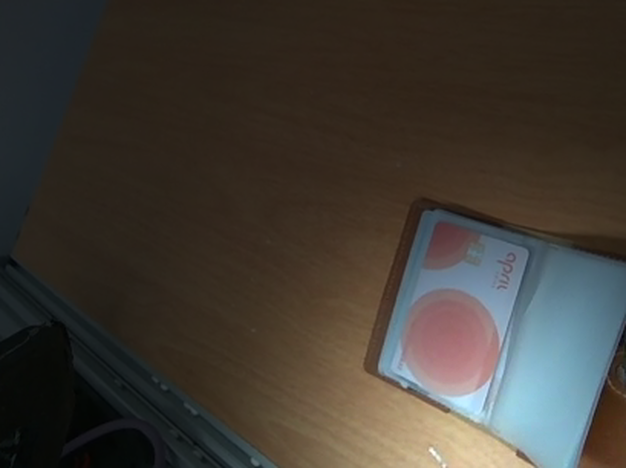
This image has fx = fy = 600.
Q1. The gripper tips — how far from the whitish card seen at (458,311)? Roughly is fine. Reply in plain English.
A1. The straight-line distance between the gripper tips and the whitish card seen at (458,311) is 231 mm.

